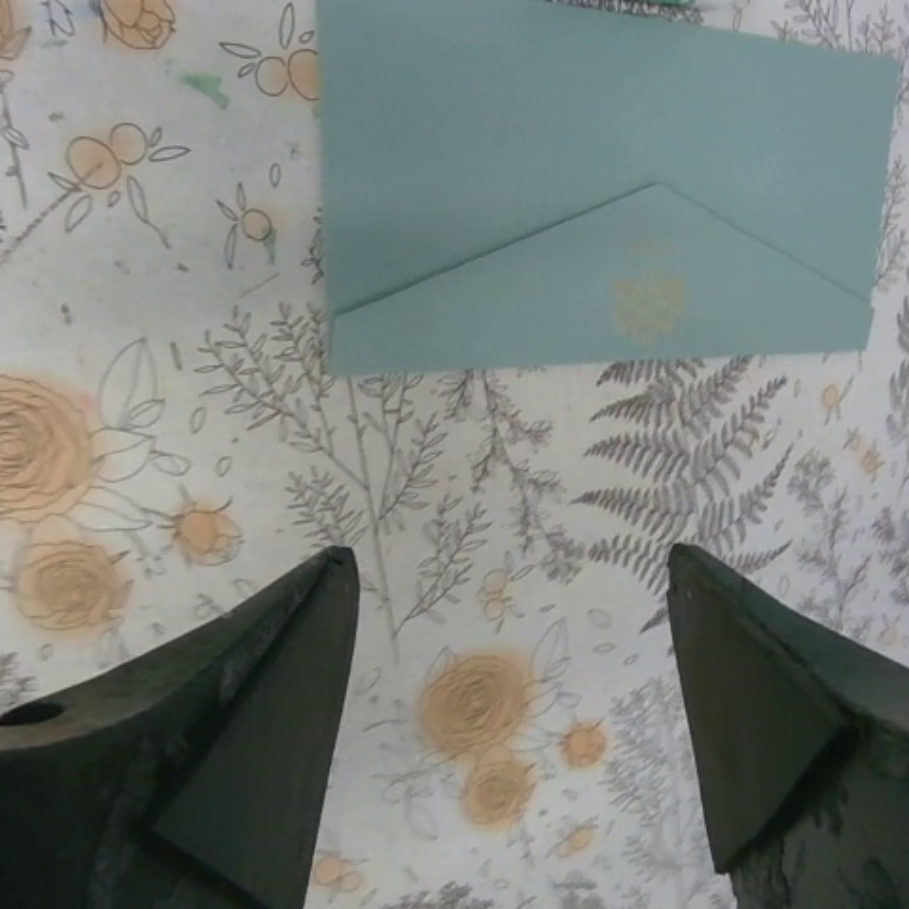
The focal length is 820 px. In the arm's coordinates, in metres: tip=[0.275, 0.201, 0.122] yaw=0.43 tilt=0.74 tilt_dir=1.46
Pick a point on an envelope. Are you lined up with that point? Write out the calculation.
Envelope: pixel (605, 171)
Going straight down, the gripper lands at: (352, 436)
Offset right in the picture ≈ 0.087 m
Offset up in the picture ≈ 0.080 m
Picture right, in the arm's axes = (cos(yaw), sin(yaw)) = (cos(0.43), sin(0.43)) = (0.909, 0.417)
Picture up, in the arm's axes = (-sin(yaw), cos(yaw)) = (-0.417, 0.909)
Move = offset right × picture right + offset up × picture up = 0.087 × (0.909, 0.417) + 0.080 × (-0.417, 0.909) = (0.046, 0.109) m
New position = tip + move = (0.275, 0.201) + (0.046, 0.109) = (0.321, 0.310) m
Length of the move = √(0.046² + 0.109²) = 0.118 m
Lined up (within 0.02 m)? 0.118 ≥ 0.02, so no
